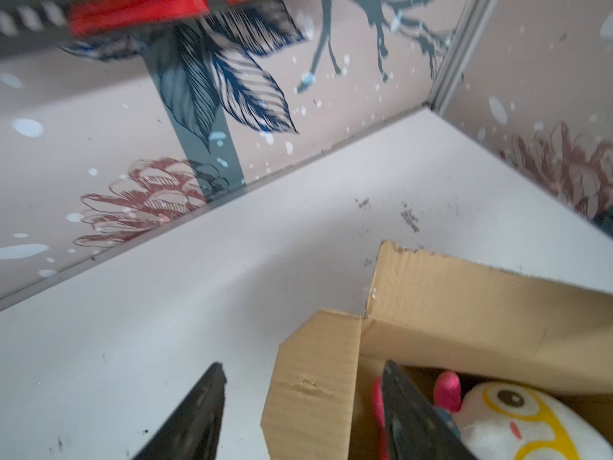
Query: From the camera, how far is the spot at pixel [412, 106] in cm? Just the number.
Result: 69.9
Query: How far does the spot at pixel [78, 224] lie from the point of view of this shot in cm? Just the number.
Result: 40.9
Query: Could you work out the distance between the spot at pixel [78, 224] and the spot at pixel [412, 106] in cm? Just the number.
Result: 77.9
